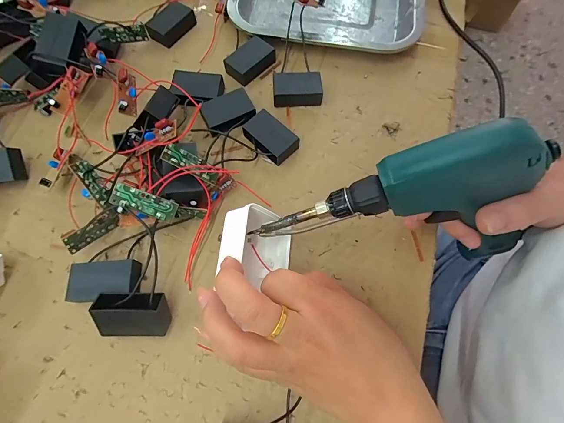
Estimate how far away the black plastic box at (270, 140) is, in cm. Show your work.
Endpoints: (250, 118), (291, 154)
True span ≈ 5.1 cm
Apparent span = √((291 − 250)² + (154 − 118)²) = 55 px
Focal length ≈ 310 px
Depth = focal length × true span / apparent span = 310 × 5.1 / 55 = 28.7 cm
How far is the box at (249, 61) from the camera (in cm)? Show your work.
Endpoints: (230, 76), (270, 44)
True span ≈ 5.3 cm
Apparent span = √((270 − 230)² + (76 − 44)²) = 51 px
Depth = focal length × true span / apparent span = 310 × 5.3 / 51 = 32.2 cm
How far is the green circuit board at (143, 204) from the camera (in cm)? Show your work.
Endpoints: (112, 192), (175, 215)
True span ≈ 5.0 cm
Apparent span = √((175 − 112)² + (215 − 192)²) = 67 px
Depth = focal length × true span / apparent span = 310 × 5.0 / 67 = 23.1 cm
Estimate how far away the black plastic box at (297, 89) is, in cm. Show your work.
Endpoints: (273, 89), (322, 89)
True span ≈ 4.9 cm
Apparent span = 322 − 273 = 49 px
Depth = focal length × true span / apparent span = 310 × 4.9 / 49 = 31.0 cm
